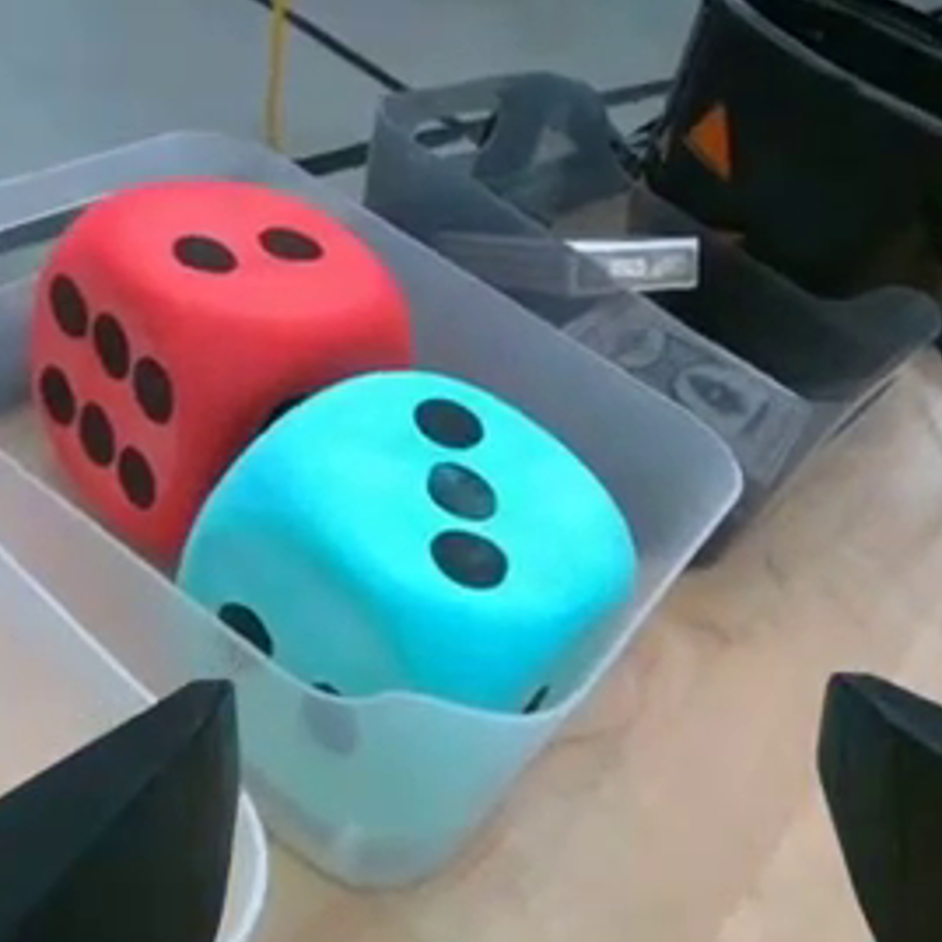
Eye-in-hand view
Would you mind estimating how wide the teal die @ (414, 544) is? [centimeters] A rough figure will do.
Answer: about 8 cm
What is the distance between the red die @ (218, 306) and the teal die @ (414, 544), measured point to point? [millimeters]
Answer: about 83 mm
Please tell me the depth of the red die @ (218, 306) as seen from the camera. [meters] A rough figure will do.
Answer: about 0.27 m
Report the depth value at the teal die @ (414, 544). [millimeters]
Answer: about 234 mm
